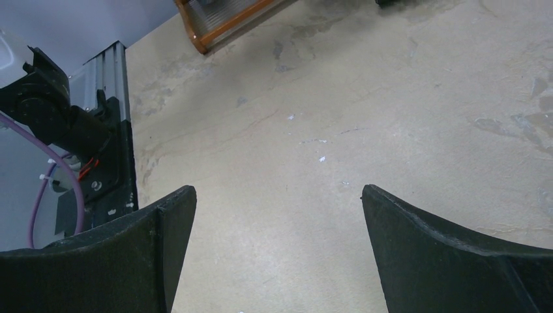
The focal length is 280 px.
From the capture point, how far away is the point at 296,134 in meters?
0.321

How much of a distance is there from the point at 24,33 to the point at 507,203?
2.603 feet

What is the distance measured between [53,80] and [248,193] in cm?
28.1

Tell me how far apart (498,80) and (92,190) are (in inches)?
19.57

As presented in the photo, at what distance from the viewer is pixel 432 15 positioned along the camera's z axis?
32.7cm

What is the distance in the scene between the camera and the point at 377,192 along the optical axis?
13.0 cm

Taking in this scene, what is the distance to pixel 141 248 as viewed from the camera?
0.300 ft

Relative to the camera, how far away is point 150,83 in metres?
0.492

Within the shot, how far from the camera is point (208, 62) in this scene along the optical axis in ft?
1.487

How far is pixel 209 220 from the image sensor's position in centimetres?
31.2

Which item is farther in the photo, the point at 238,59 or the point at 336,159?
the point at 238,59

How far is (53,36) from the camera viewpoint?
0.559 metres

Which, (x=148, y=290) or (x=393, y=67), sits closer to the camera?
(x=148, y=290)

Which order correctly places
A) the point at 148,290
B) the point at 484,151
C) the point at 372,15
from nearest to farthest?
the point at 148,290 < the point at 484,151 < the point at 372,15

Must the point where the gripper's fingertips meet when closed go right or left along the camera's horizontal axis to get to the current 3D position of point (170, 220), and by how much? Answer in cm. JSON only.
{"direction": "left", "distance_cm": 4.4}

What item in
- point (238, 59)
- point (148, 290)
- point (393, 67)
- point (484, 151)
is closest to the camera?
point (148, 290)

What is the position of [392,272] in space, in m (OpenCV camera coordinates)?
(0.043, 0.044, 0.110)

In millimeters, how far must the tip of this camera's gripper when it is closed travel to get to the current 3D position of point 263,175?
163

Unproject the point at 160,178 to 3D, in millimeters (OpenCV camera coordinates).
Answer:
(-159, 22, 371)

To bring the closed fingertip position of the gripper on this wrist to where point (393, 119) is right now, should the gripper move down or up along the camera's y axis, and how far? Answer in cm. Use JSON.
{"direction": "up", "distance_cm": 5.8}

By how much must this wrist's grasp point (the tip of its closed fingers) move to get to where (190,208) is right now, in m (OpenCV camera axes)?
(-0.044, 0.008, -0.010)

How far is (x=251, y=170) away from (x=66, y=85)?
0.279 meters

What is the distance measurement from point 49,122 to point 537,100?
0.521 meters

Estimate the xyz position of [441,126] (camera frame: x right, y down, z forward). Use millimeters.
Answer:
(149, -33, 262)

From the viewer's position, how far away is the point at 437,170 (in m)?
0.245

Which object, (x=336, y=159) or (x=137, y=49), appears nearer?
(x=336, y=159)

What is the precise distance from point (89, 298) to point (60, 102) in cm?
37.9
